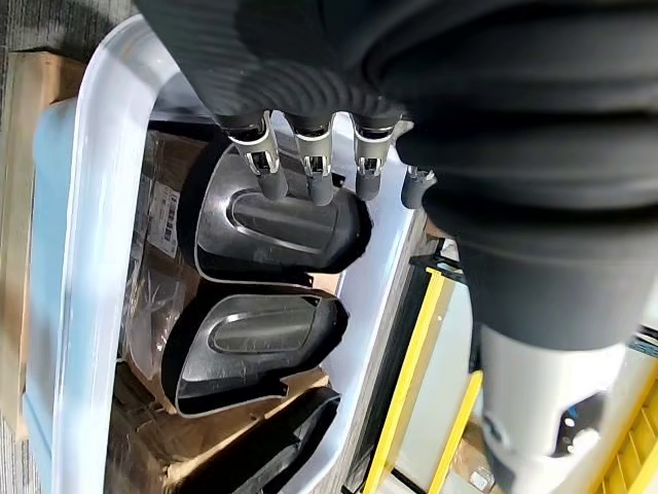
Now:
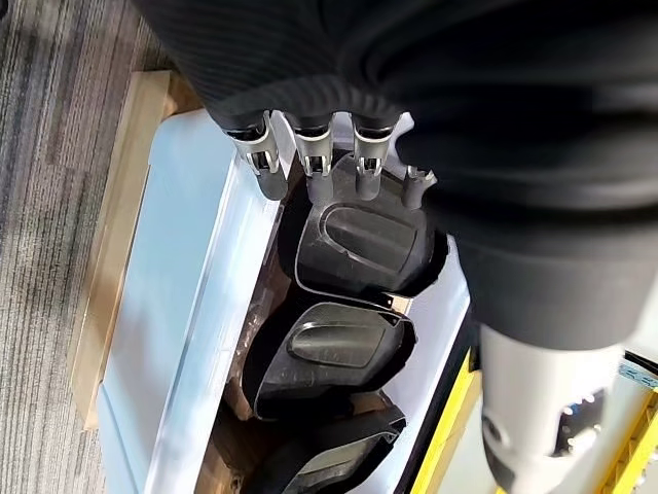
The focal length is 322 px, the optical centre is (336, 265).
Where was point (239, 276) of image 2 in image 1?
[103, 286]
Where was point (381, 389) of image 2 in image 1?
[319, 365]
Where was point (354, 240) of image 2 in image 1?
[268, 224]
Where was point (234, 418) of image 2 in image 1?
[167, 413]
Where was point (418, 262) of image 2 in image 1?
[345, 239]
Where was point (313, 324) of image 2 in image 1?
[236, 317]
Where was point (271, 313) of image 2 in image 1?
[185, 307]
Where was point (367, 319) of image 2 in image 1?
[293, 304]
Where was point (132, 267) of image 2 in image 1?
[33, 272]
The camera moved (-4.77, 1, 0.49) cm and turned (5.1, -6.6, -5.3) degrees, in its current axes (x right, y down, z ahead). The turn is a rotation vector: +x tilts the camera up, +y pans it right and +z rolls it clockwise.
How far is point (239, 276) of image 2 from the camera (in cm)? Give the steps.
Match in image 1: (103, 286)
Lens distortion: small
With the camera's turn undone = (103, 286) rotated by (-5.1, 6.6, 5.3) degrees = (152, 294)
Shift in x = 152 − 239 = -87 px
Pixels from centre = 152 − 336 = -184 px
Depth = (focal length × move right − pixels from centre × move ahead) / shift = (322 × (-4.77) − (-184) × 0.49) / (-87) = (-1535.94 − (-90.16)) / (-87) = -1445.78 / (-87) = 16.6 cm
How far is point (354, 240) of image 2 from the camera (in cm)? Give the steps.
Match in image 1: (268, 224)
Lens distortion: small
With the camera's turn undone = (268, 224) rotated by (-5.1, 6.6, 5.3) degrees = (309, 249)
Shift in x = 309 − 354 = -45 px
Pixels from centre = 309 − 336 = -27 px
Depth = (focal length × move right − pixels from centre × move ahead) / shift = (322 × (-4.77) − (-27) × 0.49) / (-45) = (-1535.94 − (-13.23)) / (-45) = -1522.71 / (-45) = 33.8 cm
